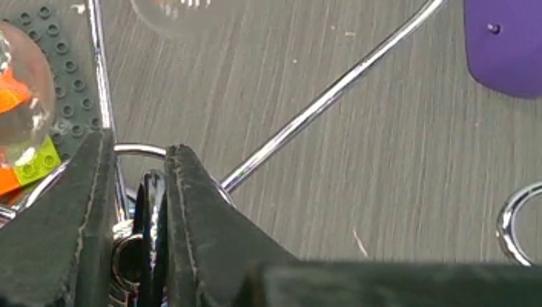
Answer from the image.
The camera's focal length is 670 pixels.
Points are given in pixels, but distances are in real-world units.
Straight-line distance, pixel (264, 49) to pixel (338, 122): 9cm.
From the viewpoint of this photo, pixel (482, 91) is 67cm away.
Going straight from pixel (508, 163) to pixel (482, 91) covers 7cm.
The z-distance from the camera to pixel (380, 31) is 64cm.
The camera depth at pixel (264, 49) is 58cm.
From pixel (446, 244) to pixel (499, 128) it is 14cm.
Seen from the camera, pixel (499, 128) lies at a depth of 67cm.
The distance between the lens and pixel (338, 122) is 59cm.
